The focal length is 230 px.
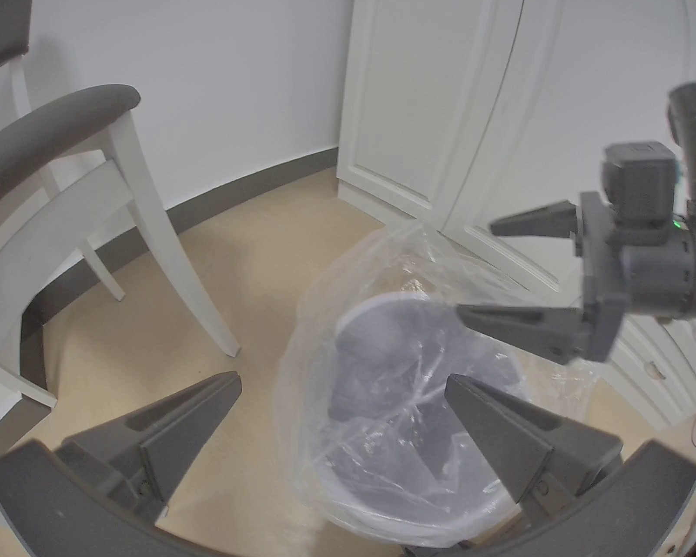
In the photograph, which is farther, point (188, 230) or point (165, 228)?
point (188, 230)

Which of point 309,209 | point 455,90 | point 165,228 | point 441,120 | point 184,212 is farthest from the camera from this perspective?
point 309,209

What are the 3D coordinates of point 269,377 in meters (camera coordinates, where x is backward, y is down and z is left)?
(-0.388, 0.186, 0.145)

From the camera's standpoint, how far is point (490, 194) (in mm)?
448

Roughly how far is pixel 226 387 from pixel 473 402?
0.322 ft

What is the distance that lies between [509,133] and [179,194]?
2.762 ft

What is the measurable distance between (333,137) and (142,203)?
2.975 feet

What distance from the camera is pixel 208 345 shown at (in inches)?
15.83

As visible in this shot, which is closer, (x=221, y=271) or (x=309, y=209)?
(x=221, y=271)

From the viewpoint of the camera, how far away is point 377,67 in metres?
0.421

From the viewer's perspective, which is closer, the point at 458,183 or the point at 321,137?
the point at 458,183

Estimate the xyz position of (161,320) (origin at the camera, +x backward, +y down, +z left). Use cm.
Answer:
(-41.2, 10.0, 42.2)

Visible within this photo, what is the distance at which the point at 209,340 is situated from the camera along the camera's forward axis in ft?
1.344

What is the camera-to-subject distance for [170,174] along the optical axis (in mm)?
467

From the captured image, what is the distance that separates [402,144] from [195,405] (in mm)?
634

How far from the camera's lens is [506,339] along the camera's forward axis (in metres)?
0.113

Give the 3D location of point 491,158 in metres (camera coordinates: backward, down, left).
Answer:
(-0.401, -0.257, -0.316)

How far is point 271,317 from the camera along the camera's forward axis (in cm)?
46.8

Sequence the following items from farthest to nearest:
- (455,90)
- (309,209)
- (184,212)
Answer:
(309,209) → (184,212) → (455,90)

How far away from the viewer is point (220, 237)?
0.601m

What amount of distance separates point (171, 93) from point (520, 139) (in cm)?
79.1

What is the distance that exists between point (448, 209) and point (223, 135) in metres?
0.667

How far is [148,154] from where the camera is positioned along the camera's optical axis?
0.387 meters
